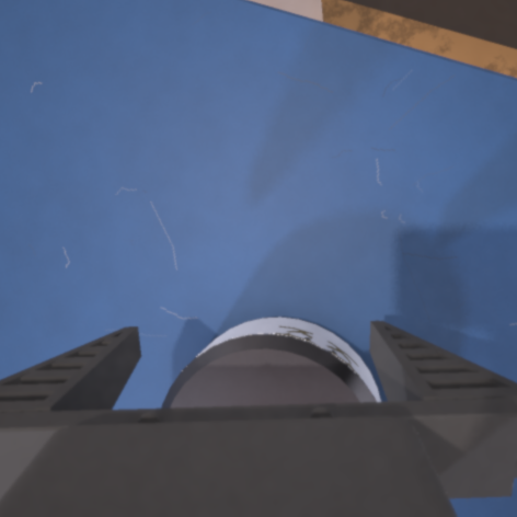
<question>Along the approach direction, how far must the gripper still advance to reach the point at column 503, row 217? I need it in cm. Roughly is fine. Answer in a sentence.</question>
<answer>For the fingertips to be even with the point at column 503, row 217, the arm must advance 3 cm.</answer>
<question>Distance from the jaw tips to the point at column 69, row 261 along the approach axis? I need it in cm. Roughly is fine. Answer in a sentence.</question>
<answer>Along the tool axis, the point at column 69, row 261 sits beyond the tool tip by 5 cm.</answer>
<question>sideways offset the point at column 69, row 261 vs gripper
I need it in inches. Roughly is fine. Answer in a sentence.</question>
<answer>The side-to-side move that centers the gripper on the point at column 69, row 261 is 3 in left.</answer>
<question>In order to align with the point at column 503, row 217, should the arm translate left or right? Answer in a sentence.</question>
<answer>Horizontally, the point at column 503, row 217 is offset from the gripper to the right.</answer>
